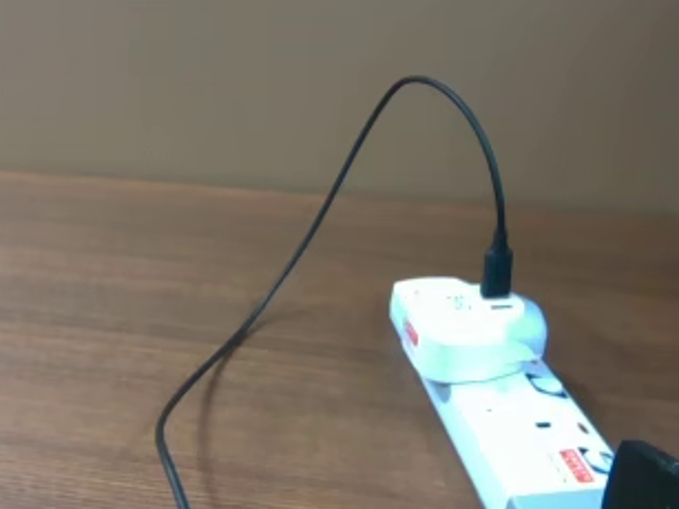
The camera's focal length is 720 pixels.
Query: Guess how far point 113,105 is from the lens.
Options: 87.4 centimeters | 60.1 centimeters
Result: 60.1 centimeters
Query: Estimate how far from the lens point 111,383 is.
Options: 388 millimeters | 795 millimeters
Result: 388 millimeters
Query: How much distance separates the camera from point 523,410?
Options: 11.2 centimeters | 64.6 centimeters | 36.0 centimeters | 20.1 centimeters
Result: 36.0 centimeters
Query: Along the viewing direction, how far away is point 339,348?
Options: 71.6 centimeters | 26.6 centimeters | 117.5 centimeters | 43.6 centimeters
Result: 43.6 centimeters
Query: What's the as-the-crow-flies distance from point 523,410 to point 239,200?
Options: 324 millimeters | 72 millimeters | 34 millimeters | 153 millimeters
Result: 324 millimeters
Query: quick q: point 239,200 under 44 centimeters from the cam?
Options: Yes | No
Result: No
